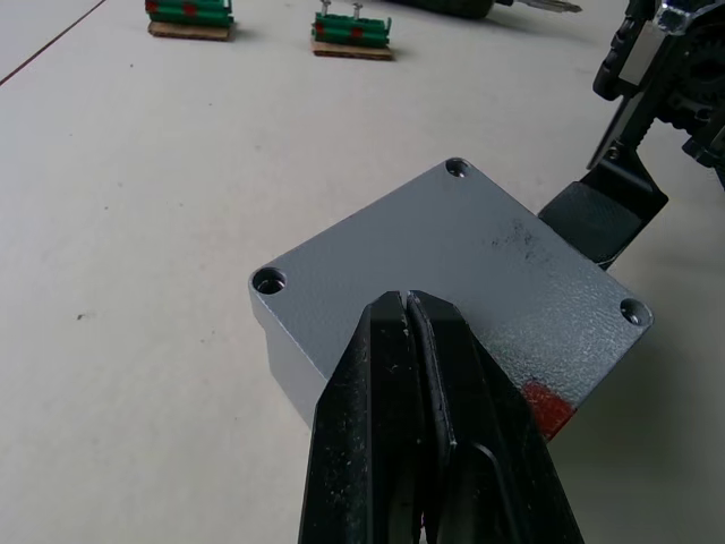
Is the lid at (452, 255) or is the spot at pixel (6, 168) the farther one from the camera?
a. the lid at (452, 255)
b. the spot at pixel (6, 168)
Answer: b
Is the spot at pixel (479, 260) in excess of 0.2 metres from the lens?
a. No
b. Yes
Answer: a
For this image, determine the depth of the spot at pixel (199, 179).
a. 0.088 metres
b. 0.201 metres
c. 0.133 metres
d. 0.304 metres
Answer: b
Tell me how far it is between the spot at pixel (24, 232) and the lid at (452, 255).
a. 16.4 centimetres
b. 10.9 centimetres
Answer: a
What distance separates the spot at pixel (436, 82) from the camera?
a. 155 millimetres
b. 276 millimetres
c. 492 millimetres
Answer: b
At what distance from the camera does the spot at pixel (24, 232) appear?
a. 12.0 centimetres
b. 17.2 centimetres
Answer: b
